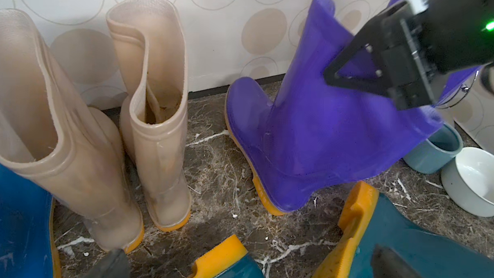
Do you need to move left to be aligned with the purple boot?
No
If the end effector travels 390 millimetres straight along where it's pointed, does it stop short of the purple boot?
No
